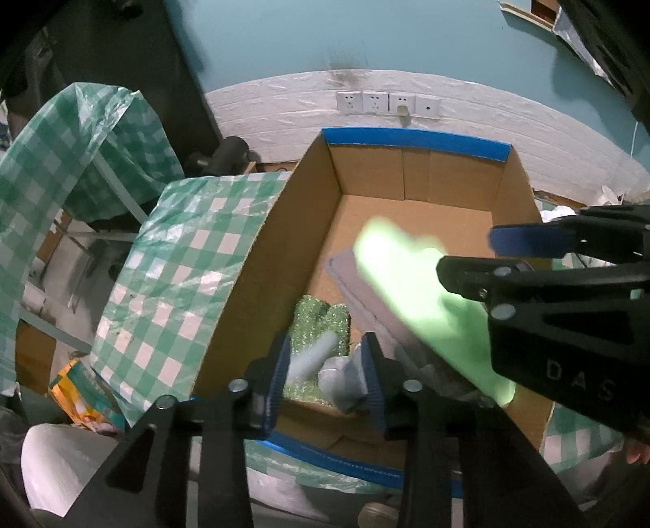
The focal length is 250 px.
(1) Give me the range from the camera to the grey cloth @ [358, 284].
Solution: 24.6cm.
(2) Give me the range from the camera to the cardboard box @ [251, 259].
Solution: 19.1cm.
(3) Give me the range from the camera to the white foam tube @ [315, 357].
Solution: 21.4cm.
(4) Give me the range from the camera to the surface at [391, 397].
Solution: 7.4cm.
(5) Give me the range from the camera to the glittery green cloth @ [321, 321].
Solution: 24.6cm.
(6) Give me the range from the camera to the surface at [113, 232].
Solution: 61.9cm.
